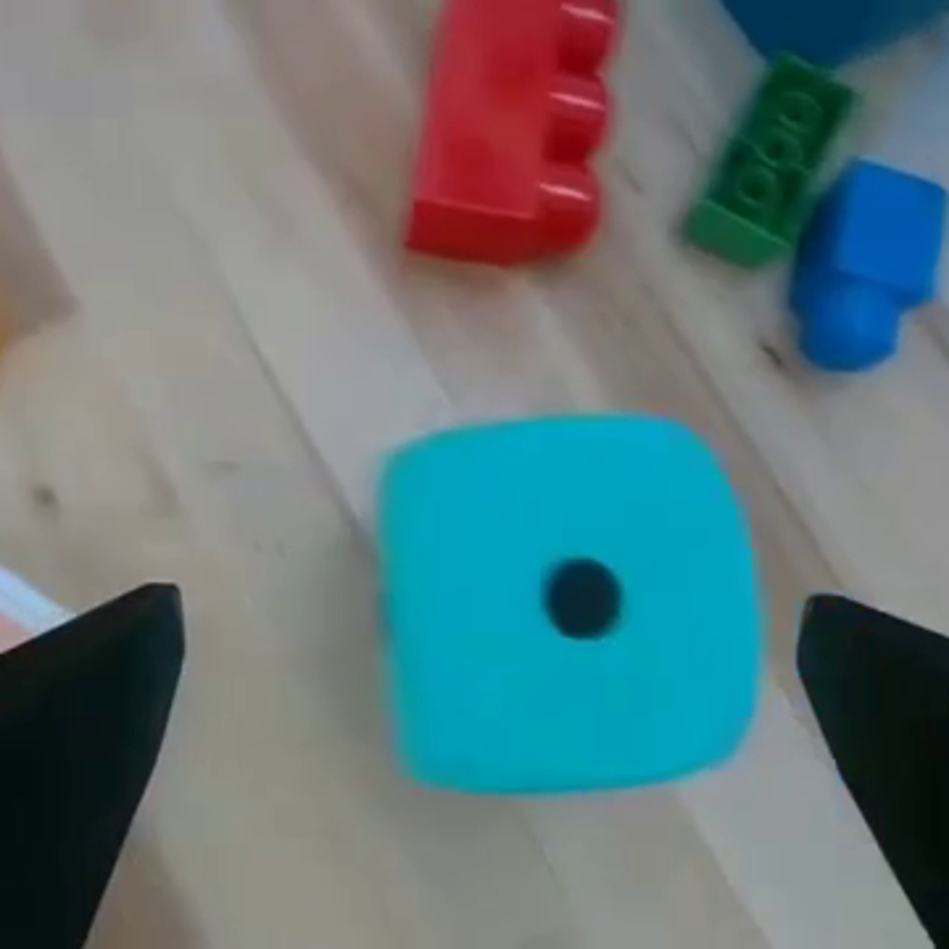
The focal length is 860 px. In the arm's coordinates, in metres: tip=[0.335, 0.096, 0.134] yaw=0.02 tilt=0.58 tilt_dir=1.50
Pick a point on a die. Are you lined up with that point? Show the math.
Die: pixel (570, 604)
Spot straight below the gripper: (447, 642)
Offset right in the image ≈ 0.025 m
Offset up in the image ≈ 0.007 m
Image right, in the arm's axes = (cos(yaw), sin(yaw)) = (cos(0.02), sin(0.02)) = (1.000, 0.020)
Image up, in the arm's axes = (-sin(yaw), cos(yaw)) = (-0.020, 1.000)
Move = offset right · image right + offset up · image up = 0.025 · (1.000, 0.020) + 0.007 · (-0.020, 1.000) = (0.025, 0.007) m
Target = tip + move = (0.335, 0.096) + (0.025, 0.007) = (0.360, 0.103) m
Length of the move = √(0.025² + 0.007²) = 0.026 m
Lined up (within 0.02 m)? 0.026 ≥ 0.02, so no
